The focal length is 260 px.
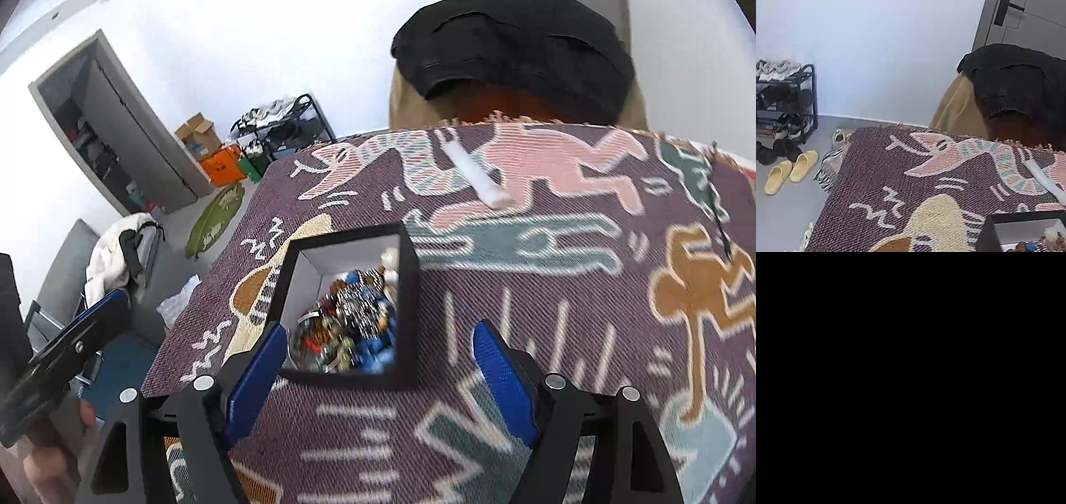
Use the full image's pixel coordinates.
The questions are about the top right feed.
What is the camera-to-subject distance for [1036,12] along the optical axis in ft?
4.53

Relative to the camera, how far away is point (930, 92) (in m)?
1.76

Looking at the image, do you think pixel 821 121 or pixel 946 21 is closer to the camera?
pixel 946 21

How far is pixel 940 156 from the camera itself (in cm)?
42.0

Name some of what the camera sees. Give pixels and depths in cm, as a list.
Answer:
- shoe rack [775, 98]: 162.3 cm
- white flat strip [1051, 184]: 37.5 cm
- black jacket [1041, 98]: 59.6 cm

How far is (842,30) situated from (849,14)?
0.11 m

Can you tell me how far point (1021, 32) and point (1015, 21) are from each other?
8.0 centimetres

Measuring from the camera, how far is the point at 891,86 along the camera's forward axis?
1.76 meters

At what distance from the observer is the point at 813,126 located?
6.057 ft

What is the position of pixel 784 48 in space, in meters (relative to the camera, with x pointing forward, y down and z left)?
(1.662, -0.594, 0.947)

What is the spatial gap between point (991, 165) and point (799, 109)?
1.54 m

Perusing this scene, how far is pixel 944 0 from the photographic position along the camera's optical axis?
1.45 metres

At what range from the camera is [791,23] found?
157.8 cm

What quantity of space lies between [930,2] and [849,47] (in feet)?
1.92

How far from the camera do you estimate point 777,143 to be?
62.33 inches

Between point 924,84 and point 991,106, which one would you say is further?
point 924,84

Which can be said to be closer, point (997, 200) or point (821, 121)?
point (997, 200)

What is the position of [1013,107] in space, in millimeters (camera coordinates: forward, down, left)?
(550, -49, -228)
